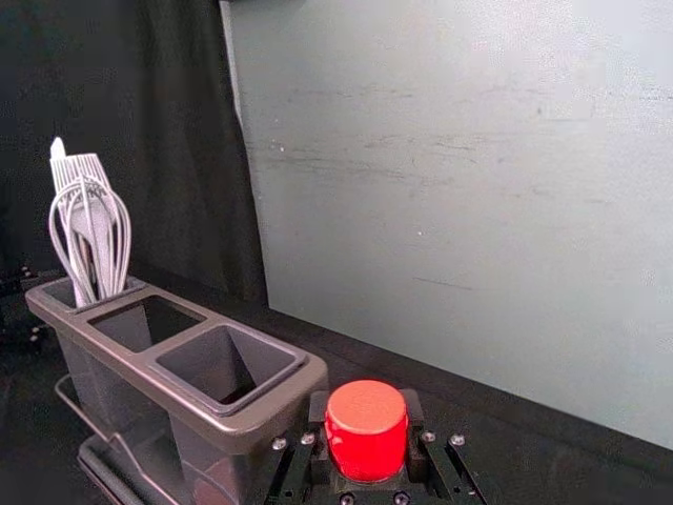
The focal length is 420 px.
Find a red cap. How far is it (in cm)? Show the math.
Pixel: (366, 429)
Endpoints: (326, 431), (407, 431)
Size in pixels = 407 - 326 = 81 px
True size ≈ 2.6 cm
Distance from the camera = focal length * true size / size in pixels = 420 * 2.6 / 81 = 13.5 cm
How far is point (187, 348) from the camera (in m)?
0.219
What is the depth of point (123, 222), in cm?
27.0
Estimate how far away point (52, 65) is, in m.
0.705
